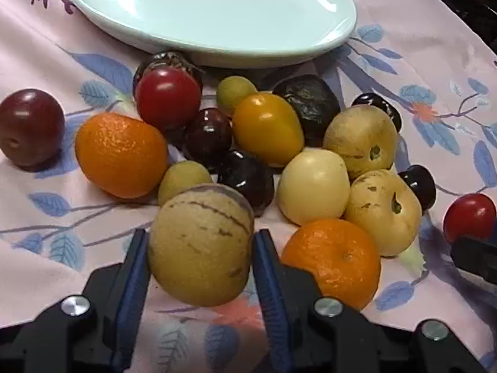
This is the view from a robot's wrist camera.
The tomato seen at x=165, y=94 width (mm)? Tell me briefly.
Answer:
For the tomato seen at x=165, y=94, the width is 33 mm.
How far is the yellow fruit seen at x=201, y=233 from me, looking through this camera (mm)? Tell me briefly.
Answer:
Measured from the camera, the yellow fruit seen at x=201, y=233 is 102 mm away.
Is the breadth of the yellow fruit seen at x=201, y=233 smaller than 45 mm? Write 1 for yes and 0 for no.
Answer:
1
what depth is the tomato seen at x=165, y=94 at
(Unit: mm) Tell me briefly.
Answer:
The depth of the tomato seen at x=165, y=94 is 175 mm.
